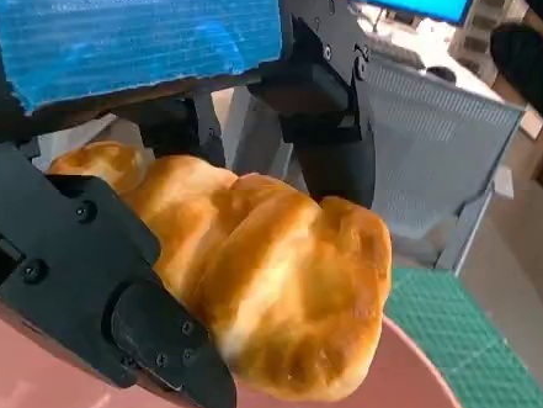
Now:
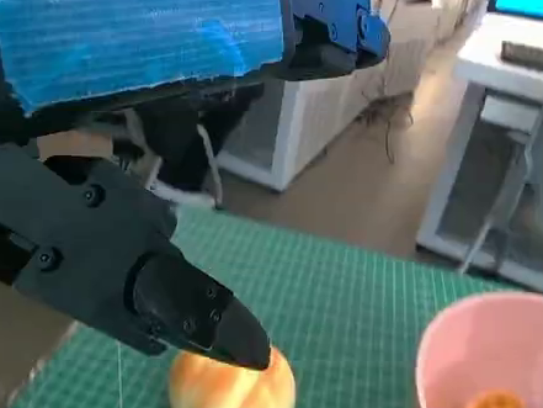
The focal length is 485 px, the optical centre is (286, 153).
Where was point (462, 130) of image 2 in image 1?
[239, 102]
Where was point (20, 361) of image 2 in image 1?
out of view
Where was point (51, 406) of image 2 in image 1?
out of view
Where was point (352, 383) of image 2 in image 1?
out of view
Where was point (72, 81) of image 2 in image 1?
on the gripper
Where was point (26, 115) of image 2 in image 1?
on the gripper
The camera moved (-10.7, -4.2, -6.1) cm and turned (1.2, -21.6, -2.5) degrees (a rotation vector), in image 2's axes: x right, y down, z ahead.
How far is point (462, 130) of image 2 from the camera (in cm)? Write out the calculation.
Match in image 1: (239, 102)
Lens distortion: small
Without the rotation = (239, 102) rotated by (-1.2, 21.6, 2.5) degrees = (428, 113)
Shift in x = 428 − 462 = -34 px
Pixels from centre = 428 − 286 = 142 px
Depth = (focal length × move right − pixels from centre × move ahead) ÷ shift = (485 × (-10.7) − 142 × (-6.1)) ÷ (-34) = (-5189.5 − (-866.2)) ÷ (-34) = -4323.3 ÷ (-34) = 127.2 cm
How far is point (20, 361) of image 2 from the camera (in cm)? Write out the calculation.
Match in image 1: out of view, so can't triangulate
Estimated depth ≈ 31.5 cm
